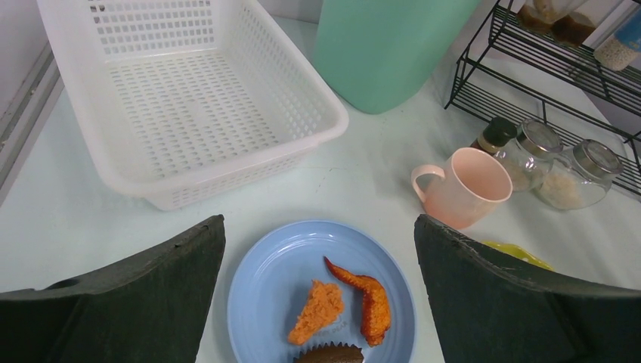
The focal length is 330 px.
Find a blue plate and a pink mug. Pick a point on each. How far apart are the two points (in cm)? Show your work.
Blue plate: at (281, 265), depth ≈ 36.5 cm
Pink mug: at (453, 193), depth ≈ 41.0 cm
Difference in the image plane ≈ 22.5 cm
Depth difference = 41.0 - 36.5 = 4.5 cm
Distance = √(difference in the image plane² + depth difference²) = √(22.5² + 4.5²) = 22.9 cm
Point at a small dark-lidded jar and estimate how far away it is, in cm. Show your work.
Location: (500, 132)
Edges: (484, 129), (503, 145)
Apparent size = √((503 - 484)² + (145 - 129)²) = 25 px
Real size ≈ 3.5 cm
Depth = focal length × real size / apparent size = 330 × 3.5 / 25 = 46.2 cm
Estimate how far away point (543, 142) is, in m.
0.468
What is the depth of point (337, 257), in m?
0.388
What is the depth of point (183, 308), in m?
0.105
